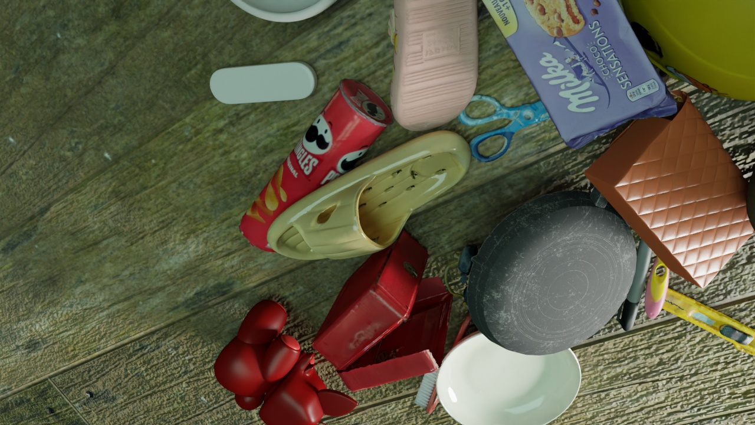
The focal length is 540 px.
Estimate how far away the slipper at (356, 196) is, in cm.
61.7
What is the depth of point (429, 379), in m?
0.719
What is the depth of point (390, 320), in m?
0.587
